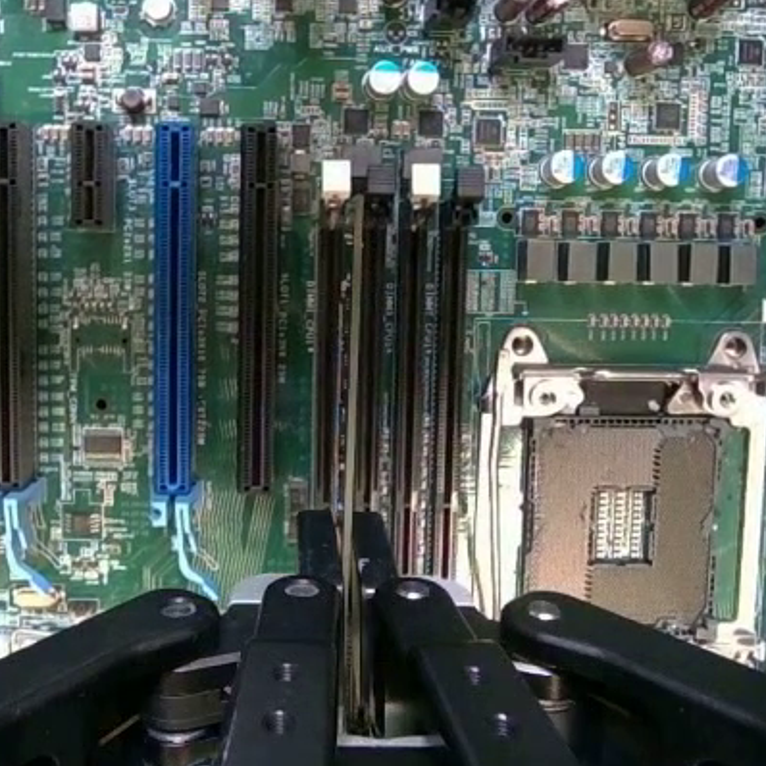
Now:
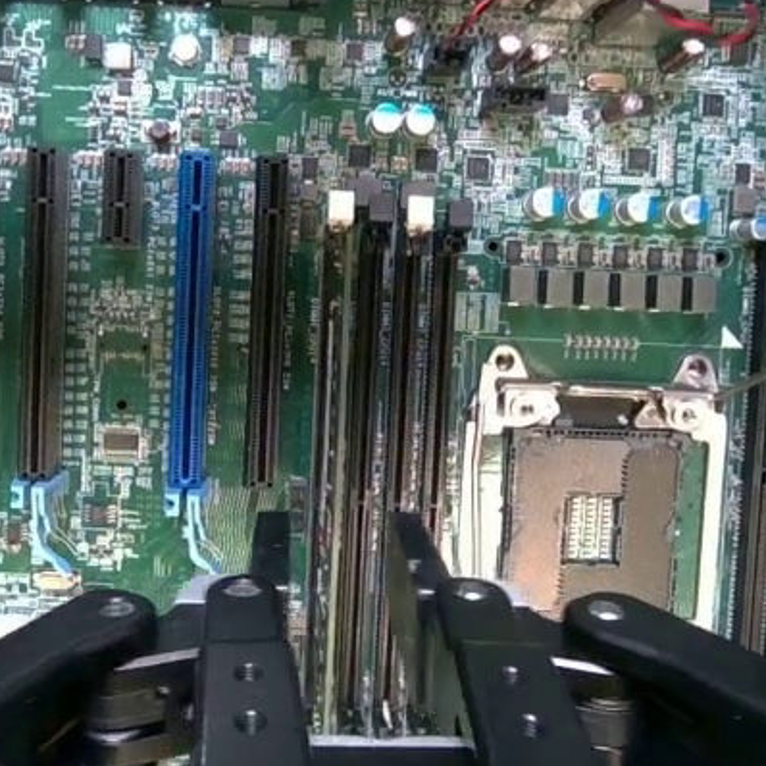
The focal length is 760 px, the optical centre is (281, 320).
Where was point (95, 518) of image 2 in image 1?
[77, 528]
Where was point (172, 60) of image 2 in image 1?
[144, 20]
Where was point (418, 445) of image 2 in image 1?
[429, 439]
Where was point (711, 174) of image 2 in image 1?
[748, 130]
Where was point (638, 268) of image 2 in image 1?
[668, 237]
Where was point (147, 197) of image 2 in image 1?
[121, 174]
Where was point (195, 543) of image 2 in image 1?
[185, 553]
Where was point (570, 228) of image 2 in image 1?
[592, 194]
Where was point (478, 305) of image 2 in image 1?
[491, 283]
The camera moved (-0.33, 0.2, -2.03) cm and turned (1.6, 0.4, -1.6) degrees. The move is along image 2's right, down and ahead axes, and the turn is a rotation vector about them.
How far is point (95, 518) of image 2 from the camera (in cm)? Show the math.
Match in image 1: (77, 528)
Lens distortion: small
Corrected for the turn = (77, 528) rotated by (-1.6, -0.4, 1.6) degrees = (64, 545)
Disparity in x = 64 − 95 = -31 px
Pixels from centre = 64 − 281 = -217 px
Depth = (focal length × move right − pixels from centre × move ahead) / disparity = (760 × (-0.33) − (-217) × (-2.03)) / (-31) = (-250.8 − 440.51) / (-31) = -691.31 / (-31) = 22.3 cm
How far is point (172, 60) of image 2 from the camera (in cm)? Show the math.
Match in image 1: (144, 20)
Lens distortion: small
Corrected for the turn = (144, 20) rotated by (-1.6, -0.4, 1.6) degrees = (148, 40)
Disparity in x = 148 − 172 = -24 px
Pixels from centre = 148 − 281 = -133 px
Depth = (focal length × move right − pixels from centre × move ahead) / disparity = (760 × (-0.33) − (-133) × (-2.03)) / (-24) = (-250.8 − 269.99) / (-24) = -520.79 / (-24) = 21.7 cm
